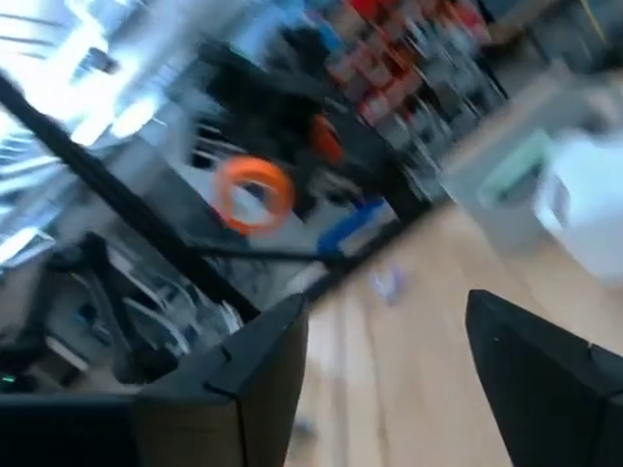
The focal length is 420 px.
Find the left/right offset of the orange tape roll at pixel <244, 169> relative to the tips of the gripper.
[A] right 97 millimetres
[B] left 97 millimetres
B
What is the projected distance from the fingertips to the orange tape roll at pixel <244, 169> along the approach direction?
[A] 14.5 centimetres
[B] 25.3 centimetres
B
